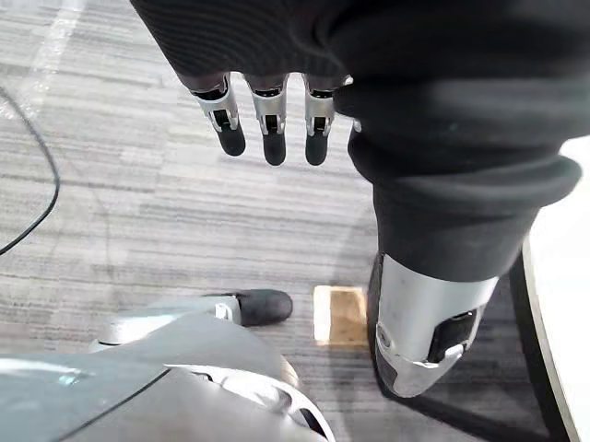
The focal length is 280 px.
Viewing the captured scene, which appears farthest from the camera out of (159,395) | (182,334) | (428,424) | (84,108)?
(84,108)

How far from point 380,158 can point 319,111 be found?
0.342ft

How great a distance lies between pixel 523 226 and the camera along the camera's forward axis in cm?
6.7

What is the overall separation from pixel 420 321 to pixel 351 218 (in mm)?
554

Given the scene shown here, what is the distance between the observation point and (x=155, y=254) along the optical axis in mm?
546

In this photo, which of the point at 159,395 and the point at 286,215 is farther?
the point at 286,215

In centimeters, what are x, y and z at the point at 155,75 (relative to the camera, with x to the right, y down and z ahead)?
(-36.8, -38.2, 69.0)

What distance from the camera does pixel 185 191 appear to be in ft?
1.965

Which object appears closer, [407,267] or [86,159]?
[407,267]

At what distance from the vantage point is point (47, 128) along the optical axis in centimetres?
60.3

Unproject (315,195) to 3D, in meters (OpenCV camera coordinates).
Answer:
(0.027, -0.079, 0.641)

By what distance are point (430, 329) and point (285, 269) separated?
49.3cm

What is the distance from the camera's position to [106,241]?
0.541 meters

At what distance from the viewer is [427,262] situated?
76 millimetres

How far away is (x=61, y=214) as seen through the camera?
1.791ft

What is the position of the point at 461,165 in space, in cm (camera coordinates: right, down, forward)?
(3.2, -1.3, 5.7)

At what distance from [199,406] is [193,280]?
45.3cm

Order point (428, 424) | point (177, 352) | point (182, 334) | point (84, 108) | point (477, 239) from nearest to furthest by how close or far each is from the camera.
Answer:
point (477, 239)
point (177, 352)
point (182, 334)
point (428, 424)
point (84, 108)

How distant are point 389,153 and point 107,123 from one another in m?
0.762

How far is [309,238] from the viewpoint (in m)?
0.603

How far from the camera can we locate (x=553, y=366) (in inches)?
8.53

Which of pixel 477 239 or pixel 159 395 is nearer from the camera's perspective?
pixel 477 239
